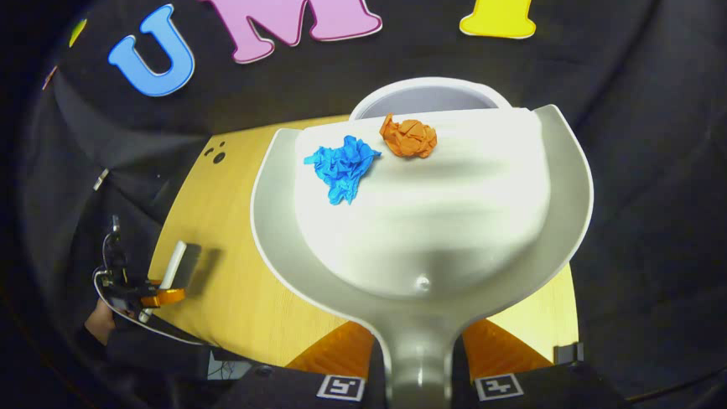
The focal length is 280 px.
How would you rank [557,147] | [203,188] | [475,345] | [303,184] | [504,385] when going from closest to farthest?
[504,385] → [475,345] → [557,147] → [303,184] → [203,188]

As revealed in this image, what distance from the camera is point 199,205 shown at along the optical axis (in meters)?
0.453

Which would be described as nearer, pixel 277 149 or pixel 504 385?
pixel 504 385

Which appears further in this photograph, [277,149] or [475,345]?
[277,149]

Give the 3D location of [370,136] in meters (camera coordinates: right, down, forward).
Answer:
(0.004, -0.055, 0.184)

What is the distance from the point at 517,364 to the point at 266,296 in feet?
1.112

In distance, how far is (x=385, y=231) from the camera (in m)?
0.164

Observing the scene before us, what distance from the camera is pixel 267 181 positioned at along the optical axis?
16.9 centimetres

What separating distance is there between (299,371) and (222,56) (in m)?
0.575

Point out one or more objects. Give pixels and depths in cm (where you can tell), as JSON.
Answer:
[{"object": "white dustpan", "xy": [424, 220], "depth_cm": 16.0}, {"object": "broom", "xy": [174, 266]}, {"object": "blue paper ball", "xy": [342, 165], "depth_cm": 18.2}, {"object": "orange paper ball", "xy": [408, 135], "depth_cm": 17.0}]

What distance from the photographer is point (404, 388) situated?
0.263 feet

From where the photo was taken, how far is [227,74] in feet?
1.491

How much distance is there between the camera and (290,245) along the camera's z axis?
0.159 metres

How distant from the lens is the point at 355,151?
18.1 centimetres

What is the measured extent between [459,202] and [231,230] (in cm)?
37.6

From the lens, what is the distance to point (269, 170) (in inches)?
6.80

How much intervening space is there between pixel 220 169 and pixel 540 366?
1.840 feet

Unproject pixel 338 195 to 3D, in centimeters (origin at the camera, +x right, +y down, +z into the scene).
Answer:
(-1.7, -0.6, 17.9)
